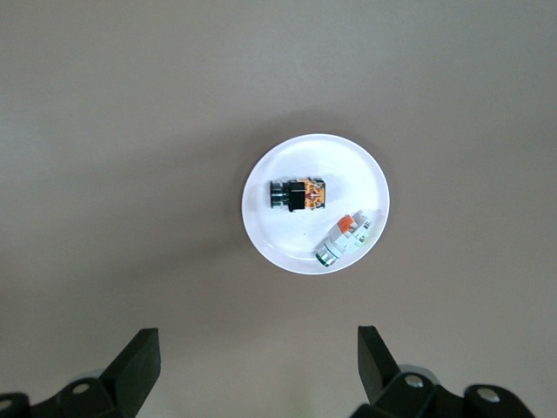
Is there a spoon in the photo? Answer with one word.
No

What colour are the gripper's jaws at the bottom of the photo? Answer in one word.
Black

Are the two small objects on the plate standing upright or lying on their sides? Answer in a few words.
Lying on their sides

i need the depth for the surface at <222, 185>
In cm, please.
42.9 centimeters

